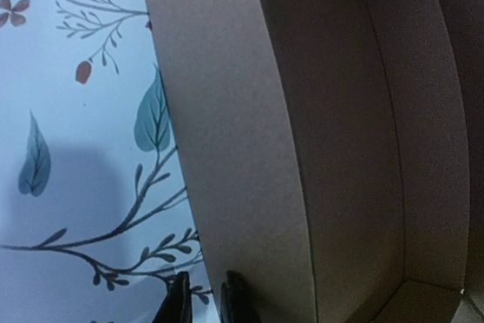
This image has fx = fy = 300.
Say the move that gets the fingers lined up with the cardboard near (x=322, y=53).
[a] 0.059 m right / 0.064 m up [b] 0.059 m left / 0.064 m down [c] 0.059 m right / 0.064 m down [d] 0.059 m left / 0.064 m up
[a]
What forward distance along the gripper's pointing direction separates the fingertips from the cardboard near (x=322, y=53)?
[a] 0.169 m [b] 0.082 m [c] 0.040 m [d] 0.019 m
[b]
